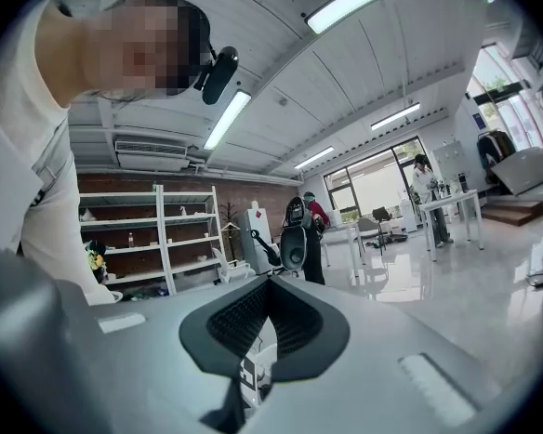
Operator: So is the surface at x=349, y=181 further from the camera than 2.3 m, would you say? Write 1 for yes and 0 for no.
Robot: 1
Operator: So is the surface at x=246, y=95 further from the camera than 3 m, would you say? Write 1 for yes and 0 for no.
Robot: 0
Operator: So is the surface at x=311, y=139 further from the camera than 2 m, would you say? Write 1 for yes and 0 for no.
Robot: 1
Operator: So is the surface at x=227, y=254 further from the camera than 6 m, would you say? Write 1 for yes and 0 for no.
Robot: 0
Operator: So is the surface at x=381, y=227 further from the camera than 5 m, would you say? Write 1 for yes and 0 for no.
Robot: 0
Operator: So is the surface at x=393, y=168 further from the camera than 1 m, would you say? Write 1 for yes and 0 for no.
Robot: 1
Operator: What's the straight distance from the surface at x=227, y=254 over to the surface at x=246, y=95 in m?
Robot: About 3.01 m.
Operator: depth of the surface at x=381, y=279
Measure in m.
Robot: About 1.50 m.
